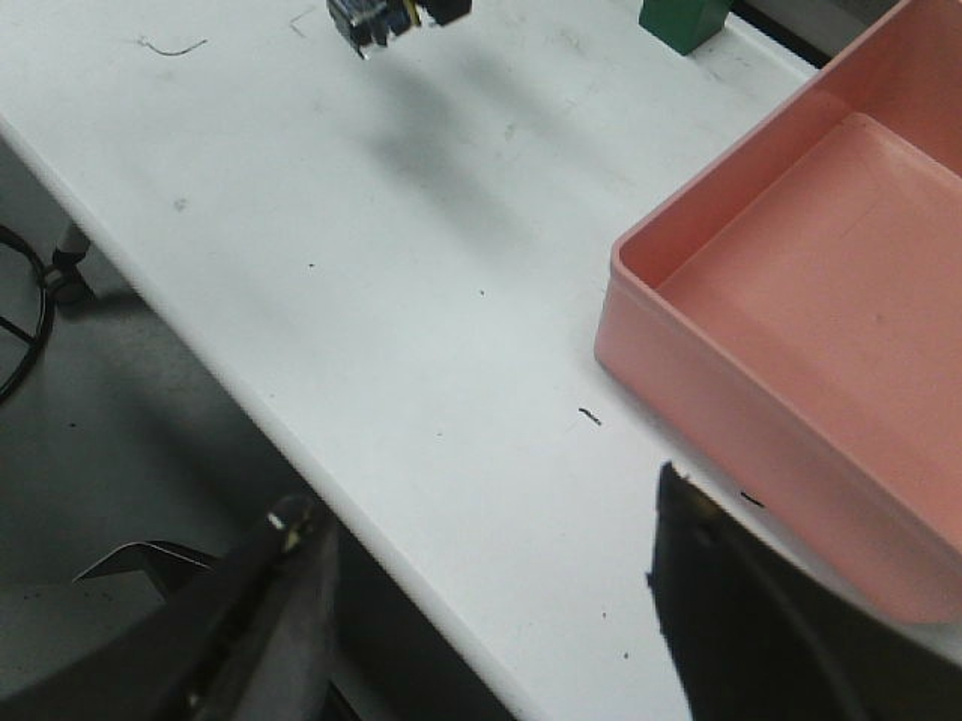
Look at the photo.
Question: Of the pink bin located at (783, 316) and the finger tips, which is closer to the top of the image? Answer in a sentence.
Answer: The pink bin located at (783, 316) is nearer the top of the image than the finger tips.

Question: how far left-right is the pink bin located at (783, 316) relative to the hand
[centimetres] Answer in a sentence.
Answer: Laterally, the pink bin located at (783, 316) lies away from the gripper tips by 18.5 centimetres right.

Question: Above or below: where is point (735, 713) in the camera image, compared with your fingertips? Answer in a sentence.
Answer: In the camera image, point (735, 713) is below the fingertips.

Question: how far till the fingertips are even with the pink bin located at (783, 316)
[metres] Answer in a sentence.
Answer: The along-axis distance from the fingertips to the pink bin located at (783, 316) works out to 0.342 metres.

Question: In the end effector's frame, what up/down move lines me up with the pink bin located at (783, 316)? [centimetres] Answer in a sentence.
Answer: In the end effector's frame, the vertical correction needed to align with the pink bin located at (783, 316) is 7.6 centimetres down.

